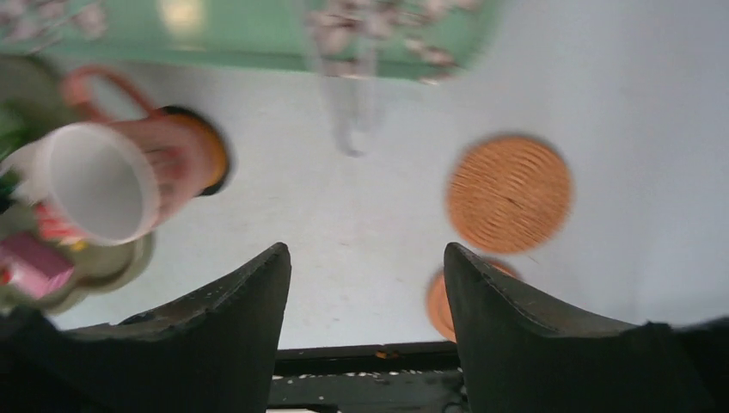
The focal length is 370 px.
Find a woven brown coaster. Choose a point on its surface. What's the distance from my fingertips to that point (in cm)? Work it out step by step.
Where the fingertips would meet: at (365, 251), depth ≈ 14.9 cm
Woven brown coaster: at (510, 193), depth ≈ 30.1 cm
Forward = object depth − fingertip depth = 30.1 − 14.9 = 15.2 cm
Right of the fingertips ≈ 11.7 cm
Down from the fingertips ≈ -2.9 cm
Total distance = √(forward² + right² + down²) = √(15.2² + 11.7² + (-2.9)²) = 19.4 cm
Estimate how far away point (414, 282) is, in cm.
34.5
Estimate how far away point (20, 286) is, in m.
0.364
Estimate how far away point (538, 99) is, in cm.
27.8
